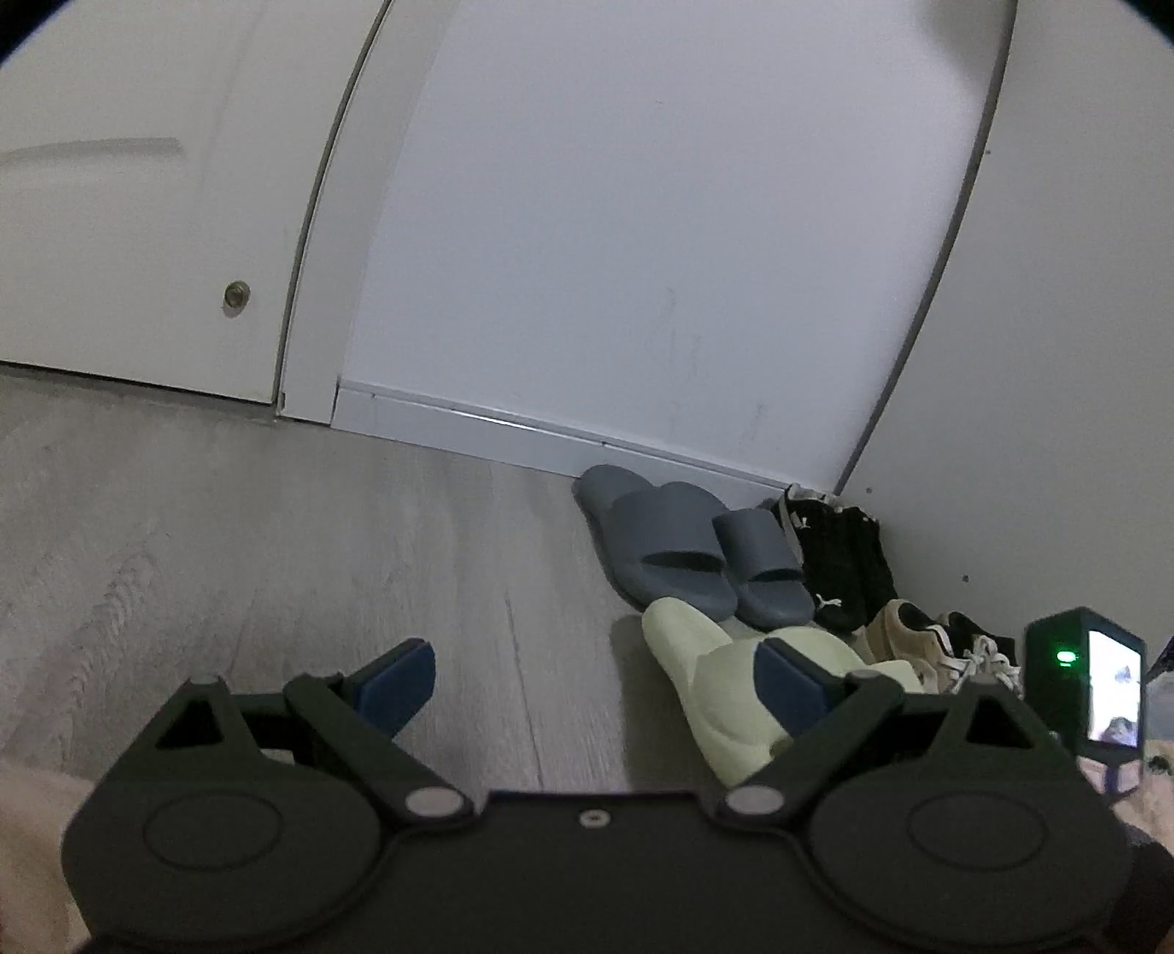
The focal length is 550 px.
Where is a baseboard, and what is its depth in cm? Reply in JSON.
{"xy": [365, 409], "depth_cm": 57.4}
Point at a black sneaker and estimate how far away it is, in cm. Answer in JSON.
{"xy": [829, 568], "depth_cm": 59.7}
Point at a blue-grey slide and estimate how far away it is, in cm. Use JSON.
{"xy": [658, 538], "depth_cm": 51.8}
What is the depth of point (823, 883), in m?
0.04
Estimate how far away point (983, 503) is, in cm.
55.0
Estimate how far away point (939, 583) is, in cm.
59.7
